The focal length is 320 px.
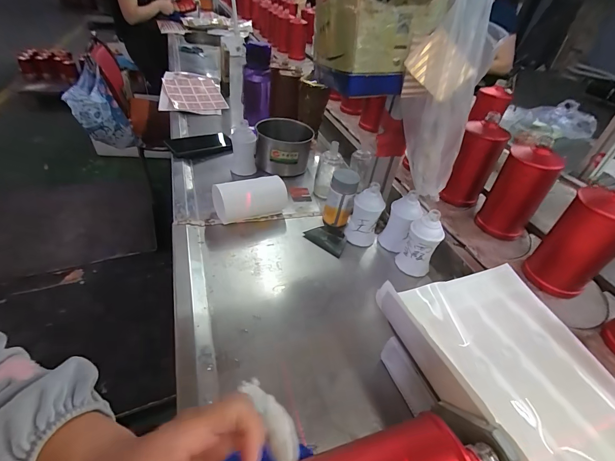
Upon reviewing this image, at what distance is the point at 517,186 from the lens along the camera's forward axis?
0.573 meters

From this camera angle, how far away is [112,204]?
152.0 cm

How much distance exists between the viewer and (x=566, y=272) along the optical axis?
505mm

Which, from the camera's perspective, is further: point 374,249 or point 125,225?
point 125,225

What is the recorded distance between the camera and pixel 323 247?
58.5cm

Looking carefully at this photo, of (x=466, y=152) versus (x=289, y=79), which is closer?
(x=466, y=152)

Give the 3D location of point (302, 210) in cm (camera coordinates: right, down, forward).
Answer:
(-1.0, -4.2, 66.6)

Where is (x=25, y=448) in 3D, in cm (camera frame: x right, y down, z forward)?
(-20.0, 15.4, 22.3)

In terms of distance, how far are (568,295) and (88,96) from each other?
4.522 feet

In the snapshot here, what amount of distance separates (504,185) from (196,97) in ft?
2.918

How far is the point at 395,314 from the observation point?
1.162ft

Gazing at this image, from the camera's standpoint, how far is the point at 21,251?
1.314 m

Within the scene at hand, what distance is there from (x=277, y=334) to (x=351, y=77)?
49.0cm

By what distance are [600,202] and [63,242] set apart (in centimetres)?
172.8

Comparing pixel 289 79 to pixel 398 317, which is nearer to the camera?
pixel 398 317

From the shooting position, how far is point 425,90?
443mm

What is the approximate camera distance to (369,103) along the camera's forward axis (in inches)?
40.53

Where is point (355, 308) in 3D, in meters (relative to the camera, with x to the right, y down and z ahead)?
(0.097, 0.157, 0.635)

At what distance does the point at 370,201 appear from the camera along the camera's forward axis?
56.2 centimetres

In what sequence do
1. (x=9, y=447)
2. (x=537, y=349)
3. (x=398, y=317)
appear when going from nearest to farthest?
(x=9, y=447), (x=398, y=317), (x=537, y=349)

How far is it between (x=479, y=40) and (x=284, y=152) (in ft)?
1.375

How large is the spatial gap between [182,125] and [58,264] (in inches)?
29.51

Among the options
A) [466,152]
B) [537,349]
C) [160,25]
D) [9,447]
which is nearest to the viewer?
[9,447]
